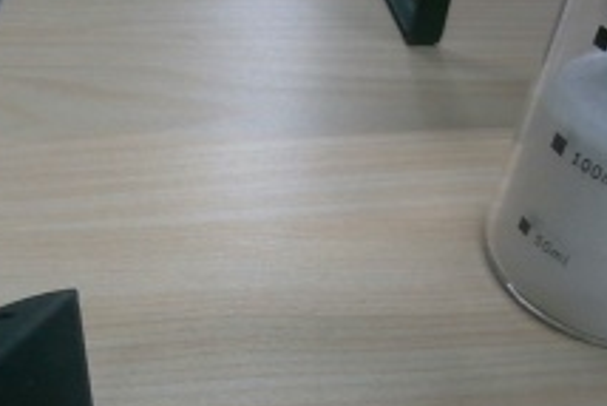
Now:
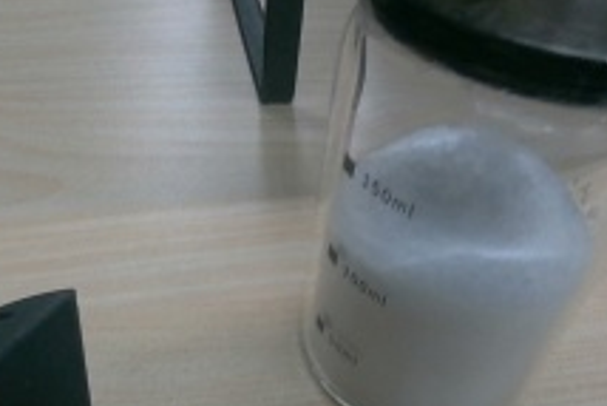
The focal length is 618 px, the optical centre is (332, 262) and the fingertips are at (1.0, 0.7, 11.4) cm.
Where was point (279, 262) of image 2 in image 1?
[447, 185]
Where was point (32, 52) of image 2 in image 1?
out of view
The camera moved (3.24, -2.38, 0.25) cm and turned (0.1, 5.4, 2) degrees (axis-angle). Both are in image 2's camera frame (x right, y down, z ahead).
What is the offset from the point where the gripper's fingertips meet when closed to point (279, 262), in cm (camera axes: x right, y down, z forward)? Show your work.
Match in image 1: (447, 185)
Lens distortion: small
Corrected for the turn = (447, 185) rotated by (-0.1, -5.4, -2) degrees = (385, 184)
Disparity in x = 385 − 279 = 106 px
Pixels from centre = 385 − 332 = 53 px
Depth = (focal length × move right − pixels from centre × move ahead) ÷ disparity = (618 × 3.24 − 53 × 0.25) ÷ 106 = (2002.32 − 13.25) ÷ 106 = 1989.07 ÷ 106 = 18.8 cm
Right of the camera = (x − centre x) × depth ÷ focal length = (279 − 332) × 18.8 ÷ 618 = -1.6 cm
Down from the camera = (y − centre y) × depth ÷ focal length = (262 − 262) × 18.8 ÷ 618 = 0.0 cm
Offset = (right, down, depth) − fingertips = (-1.6, 0.0, 18.8) − (1.0, 0.7, 11.4) = (-2.6, -0.7, 7.4) cm
Between the fingers? no
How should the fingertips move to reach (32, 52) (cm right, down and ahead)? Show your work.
Match in image 1: out of view, so can't triangulate
Estimated depth ≈ 25.3 cm
Right of the camera ≈ -12.4 cm
Down from the camera ≈ -8.7 cm
Offset = (right, down, depth) − fingertips = (-12.4, -8.7, 25.3) − (1.0, 0.7, 11.4) = (-13.4, -9.4, 13.9) cm
Between the fingers? no
